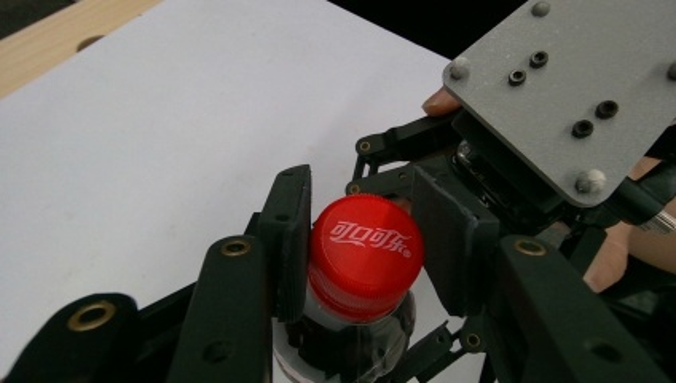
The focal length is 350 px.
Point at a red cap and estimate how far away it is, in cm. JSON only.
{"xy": [367, 238], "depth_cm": 9.1}
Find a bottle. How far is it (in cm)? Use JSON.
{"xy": [343, 347], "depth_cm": 12.1}
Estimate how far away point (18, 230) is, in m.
0.27
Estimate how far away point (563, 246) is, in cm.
13.6
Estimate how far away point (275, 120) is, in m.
0.37
